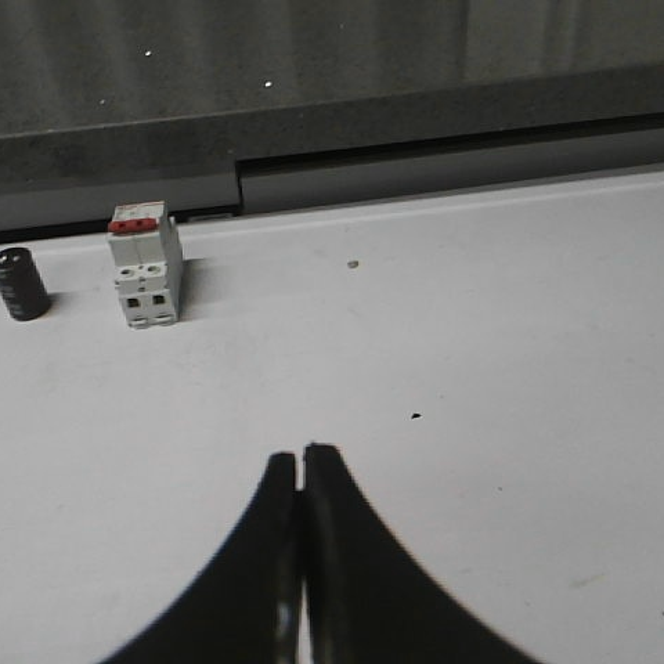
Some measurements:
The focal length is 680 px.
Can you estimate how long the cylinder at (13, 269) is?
The estimated length of the cylinder at (13, 269) is 2.1 in.

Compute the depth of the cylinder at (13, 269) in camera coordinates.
The range from the camera to the cylinder at (13, 269) is 18.8 in.

